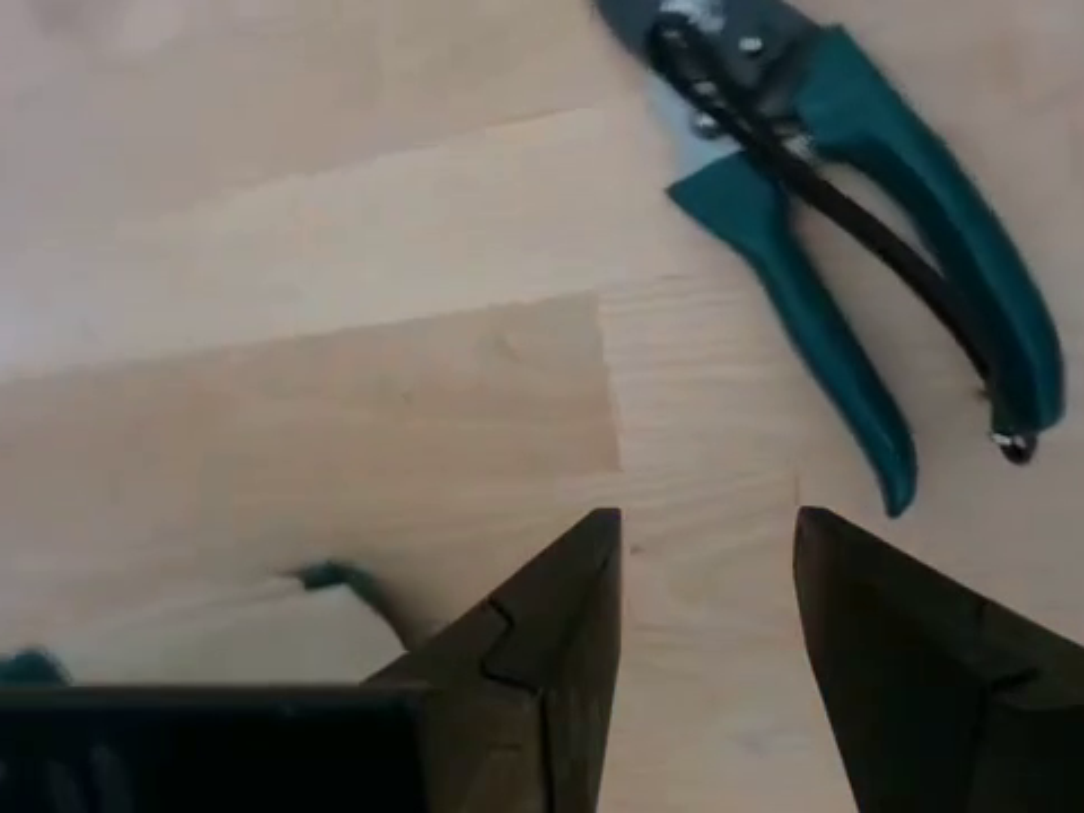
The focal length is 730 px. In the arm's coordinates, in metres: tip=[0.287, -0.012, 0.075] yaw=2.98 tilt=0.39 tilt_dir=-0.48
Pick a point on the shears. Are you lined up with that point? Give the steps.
Shears: pixel (931, 190)
Spot straight below the gripper: (794, 408)
Offset right in the picture ≈ 0.028 m
Offset up in the picture ≈ 0.053 m
Picture right, in the arm's axes = (cos(yaw), sin(yaw)) = (cos(2.98), sin(2.98)) = (-0.987, 0.161)
Picture up, in the arm's axes = (-sin(yaw), cos(yaw)) = (-0.161, -0.987)
Move = offset right × picture right + offset up × picture up = 0.028 × (-0.987, 0.161) + 0.053 × (-0.161, -0.987) = (-0.036, -0.048) m
Target = tip + move = (0.287, -0.012) + (-0.036, -0.048) = (0.251, -0.060) m
Distance to move = √((-0.036)² + (-0.048)²) = 0.060 m
Lined up (within 0.02 m)? 0.060 ≥ 0.02, so no
